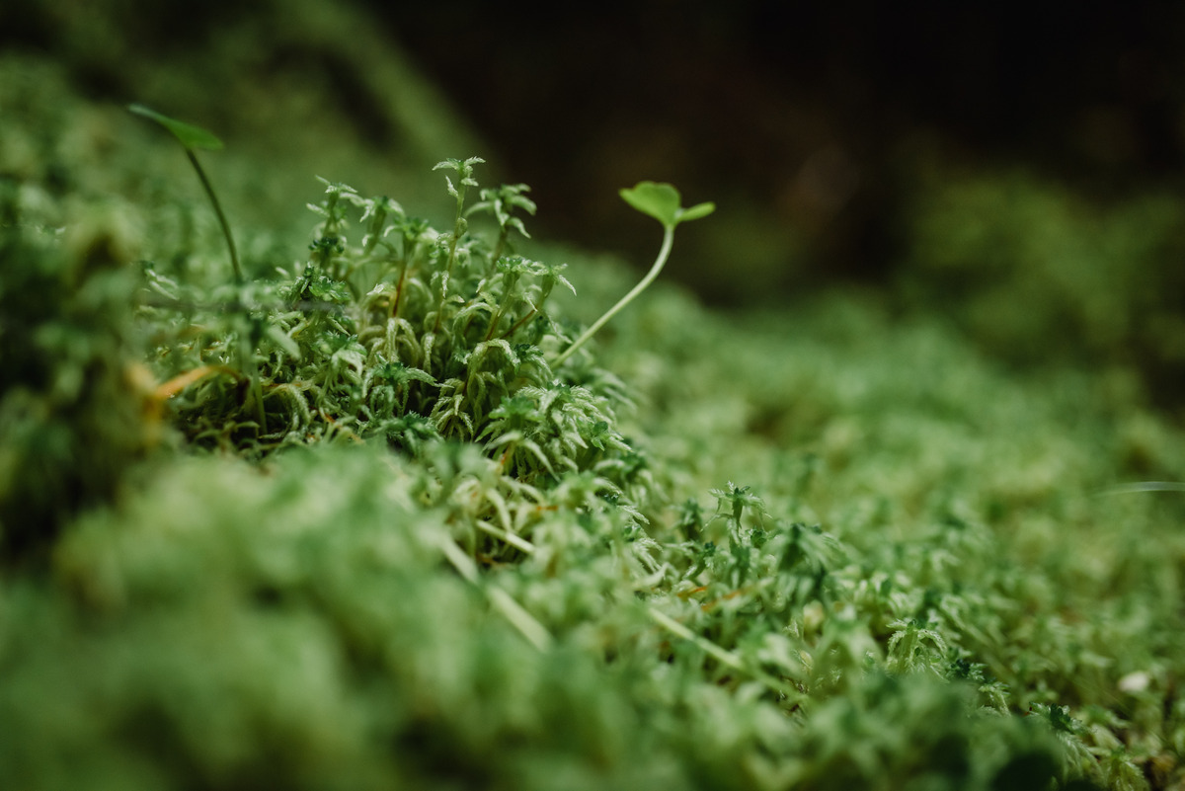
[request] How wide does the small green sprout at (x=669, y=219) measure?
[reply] 1.5 cm.
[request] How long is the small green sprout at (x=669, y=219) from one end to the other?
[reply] 4.2 cm.
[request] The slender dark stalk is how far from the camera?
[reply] 12.7 cm.
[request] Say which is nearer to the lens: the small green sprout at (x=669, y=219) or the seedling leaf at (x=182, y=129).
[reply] The seedling leaf.
